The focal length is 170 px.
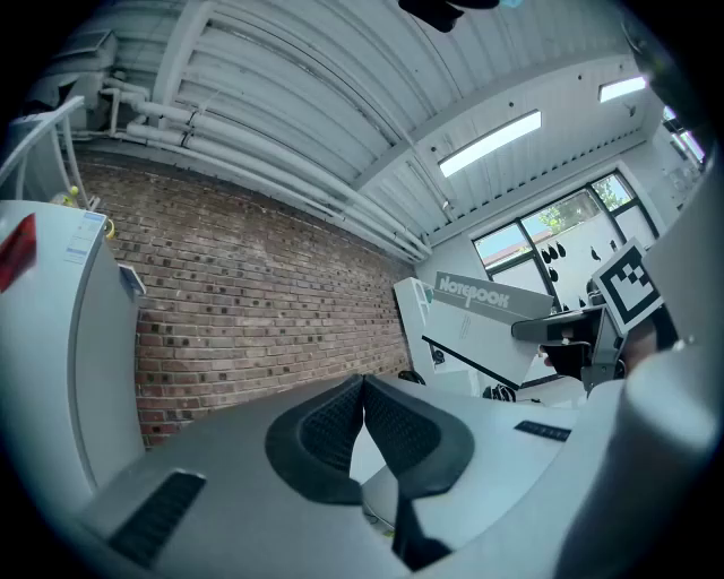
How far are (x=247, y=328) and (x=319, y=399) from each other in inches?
40.29

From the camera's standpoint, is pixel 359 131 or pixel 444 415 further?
pixel 359 131

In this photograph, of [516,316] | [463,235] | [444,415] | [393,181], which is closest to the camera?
[444,415]

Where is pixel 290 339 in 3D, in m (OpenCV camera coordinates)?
(-0.453, 0.325, 1.036)

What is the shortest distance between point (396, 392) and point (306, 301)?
4.027ft

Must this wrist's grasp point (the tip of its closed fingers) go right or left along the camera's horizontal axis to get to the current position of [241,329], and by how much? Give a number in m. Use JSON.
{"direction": "left", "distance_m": 0.678}

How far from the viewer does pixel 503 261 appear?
8.051 feet

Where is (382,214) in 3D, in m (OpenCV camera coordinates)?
(0.253, -0.845, 1.802)

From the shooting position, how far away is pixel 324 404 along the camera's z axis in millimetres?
70

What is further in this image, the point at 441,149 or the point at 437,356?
the point at 437,356

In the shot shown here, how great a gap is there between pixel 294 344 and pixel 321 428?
109.9 cm

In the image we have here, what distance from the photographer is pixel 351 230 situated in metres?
2.01

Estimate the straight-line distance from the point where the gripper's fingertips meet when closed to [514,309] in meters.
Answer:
0.23

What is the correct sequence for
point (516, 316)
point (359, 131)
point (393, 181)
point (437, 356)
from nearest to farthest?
point (516, 316), point (359, 131), point (393, 181), point (437, 356)

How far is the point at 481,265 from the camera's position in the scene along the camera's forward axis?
2.43 m

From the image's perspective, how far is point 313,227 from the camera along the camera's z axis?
1584mm

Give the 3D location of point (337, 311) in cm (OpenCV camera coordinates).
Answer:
(-19.1, 18.5, 142.5)

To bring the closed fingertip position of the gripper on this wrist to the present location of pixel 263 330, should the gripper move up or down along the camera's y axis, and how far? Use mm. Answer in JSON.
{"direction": "down", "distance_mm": 193}

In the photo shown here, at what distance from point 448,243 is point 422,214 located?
796mm

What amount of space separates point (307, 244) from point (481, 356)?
1.47 meters

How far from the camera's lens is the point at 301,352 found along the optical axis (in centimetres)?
105.6

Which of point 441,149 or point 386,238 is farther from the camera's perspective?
point 386,238

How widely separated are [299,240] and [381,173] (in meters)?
1.05

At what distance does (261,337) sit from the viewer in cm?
90.7

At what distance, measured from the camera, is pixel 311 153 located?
4.338 feet

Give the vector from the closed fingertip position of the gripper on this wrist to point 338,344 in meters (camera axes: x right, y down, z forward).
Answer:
(-0.177, 0.379, 1.196)

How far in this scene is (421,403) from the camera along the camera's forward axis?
7.0 centimetres
